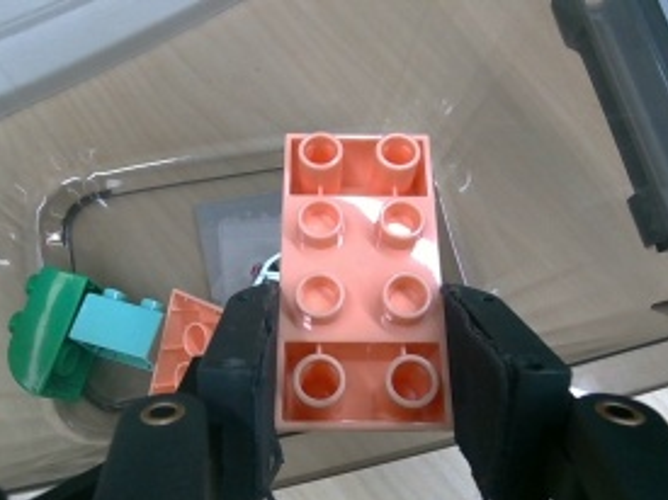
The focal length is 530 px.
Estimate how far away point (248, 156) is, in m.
0.263
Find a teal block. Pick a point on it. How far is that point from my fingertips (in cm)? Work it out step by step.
Where the fingertips would meet: pixel (356, 321), depth ~ 11.2 cm
Teal block: pixel (112, 331), depth ~ 19.8 cm
Ahead = object depth - fingertip depth = 19.8 - 11.2 = 8.6 cm
Right of the fingertips ~ -8.5 cm
Down from the fingertips ~ 0.9 cm
Straight-line distance = sqrt(ahead**2 + right**2 + down**2) = sqrt(8.6**2 + (-8.5)**2 + 0.9**2) = 12.1 cm
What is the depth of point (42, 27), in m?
0.263
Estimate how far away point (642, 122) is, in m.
0.154
